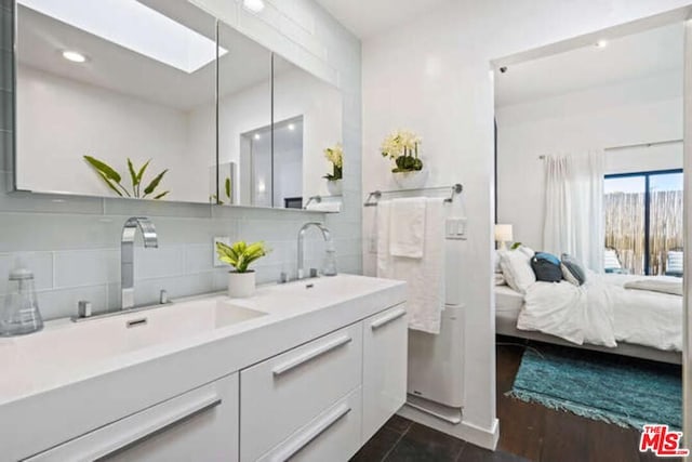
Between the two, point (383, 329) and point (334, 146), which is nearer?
point (383, 329)

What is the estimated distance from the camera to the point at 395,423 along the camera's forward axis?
1.94 meters

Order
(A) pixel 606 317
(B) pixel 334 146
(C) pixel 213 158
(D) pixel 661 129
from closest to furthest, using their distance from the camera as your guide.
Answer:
(C) pixel 213 158 → (B) pixel 334 146 → (A) pixel 606 317 → (D) pixel 661 129

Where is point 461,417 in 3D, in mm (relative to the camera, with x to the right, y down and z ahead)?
(637, 1028, 1809)

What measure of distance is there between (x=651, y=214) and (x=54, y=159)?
19.0 ft

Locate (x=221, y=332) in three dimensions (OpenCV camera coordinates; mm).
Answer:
(-300, 244, 785)

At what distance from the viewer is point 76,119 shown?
97cm

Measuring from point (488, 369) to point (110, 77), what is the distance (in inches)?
81.1

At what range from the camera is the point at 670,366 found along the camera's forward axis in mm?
2553

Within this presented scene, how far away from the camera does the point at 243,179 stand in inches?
56.4

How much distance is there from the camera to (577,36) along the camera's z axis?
1491 mm

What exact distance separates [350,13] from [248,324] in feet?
6.13

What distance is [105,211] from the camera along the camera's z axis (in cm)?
104

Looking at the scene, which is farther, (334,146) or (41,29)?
(334,146)

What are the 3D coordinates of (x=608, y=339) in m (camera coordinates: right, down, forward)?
(1.96, 0.81, 2.44)

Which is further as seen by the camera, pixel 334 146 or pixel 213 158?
pixel 334 146

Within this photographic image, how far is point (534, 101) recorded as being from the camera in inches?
177

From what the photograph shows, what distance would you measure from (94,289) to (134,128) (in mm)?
539

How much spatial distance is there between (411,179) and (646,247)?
166 inches

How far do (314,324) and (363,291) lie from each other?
343mm

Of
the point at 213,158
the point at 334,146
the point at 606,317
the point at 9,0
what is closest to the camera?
the point at 9,0

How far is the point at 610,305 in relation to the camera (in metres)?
2.53

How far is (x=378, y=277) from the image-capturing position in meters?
1.95
